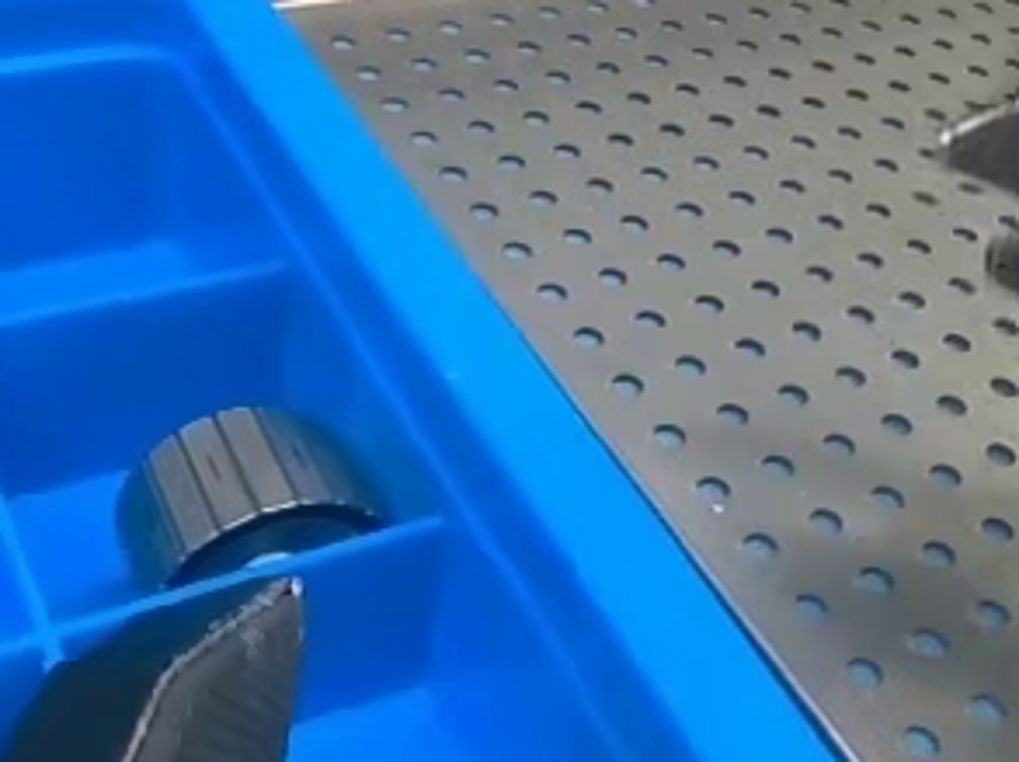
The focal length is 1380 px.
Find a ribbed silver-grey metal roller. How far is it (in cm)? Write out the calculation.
Location: (248, 485)
Opposite edges: (119, 521), (347, 456)
Size in the image = sqrt((347 - 119)^2 + (521 - 456)^2) = 237 px
True size: about 3.2 cm
Distance from the camera = focal length * true size / size in the image = 1380 * 3.2 / 237 = 18.6 cm
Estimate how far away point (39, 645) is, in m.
0.154
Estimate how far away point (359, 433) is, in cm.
19.4
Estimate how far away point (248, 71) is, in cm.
21.0
